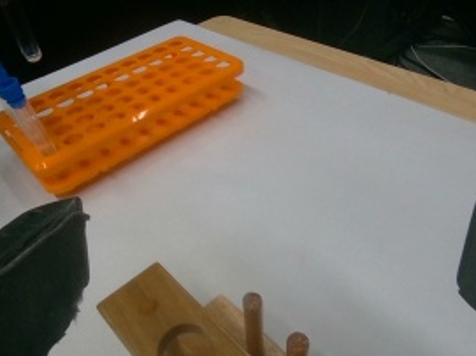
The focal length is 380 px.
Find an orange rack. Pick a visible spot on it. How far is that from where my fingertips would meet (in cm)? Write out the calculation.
Where the fingertips would meet: at (263, 212), depth ~ 11.2 cm
Orange rack: at (118, 109), depth ~ 37.0 cm
Ahead = object depth - fingertip depth = 37.0 - 11.2 = 25.8 cm
Right of the fingertips ~ -12.0 cm
Down from the fingertips ~ -8.5 cm
Straight-line distance = sqrt(ahead**2 + right**2 + down**2) = sqrt(25.8**2 + (-12.0)**2 + (-8.5)**2) = 29.7 cm
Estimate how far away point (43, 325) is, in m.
0.07
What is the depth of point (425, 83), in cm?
47.7
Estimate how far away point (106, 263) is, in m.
0.30
